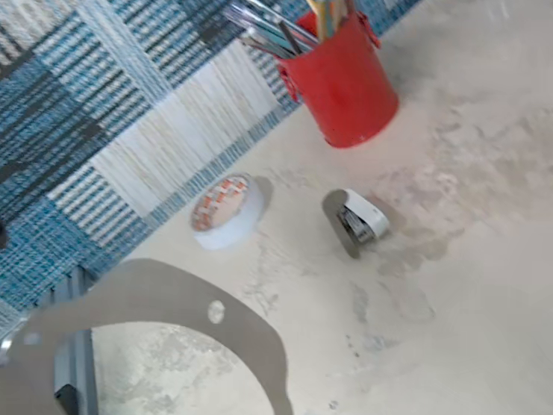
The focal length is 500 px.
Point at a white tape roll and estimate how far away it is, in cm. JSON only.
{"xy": [225, 214], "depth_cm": 55.5}
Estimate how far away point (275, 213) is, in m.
0.548
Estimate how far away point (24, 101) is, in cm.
61.8
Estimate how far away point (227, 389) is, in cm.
42.1
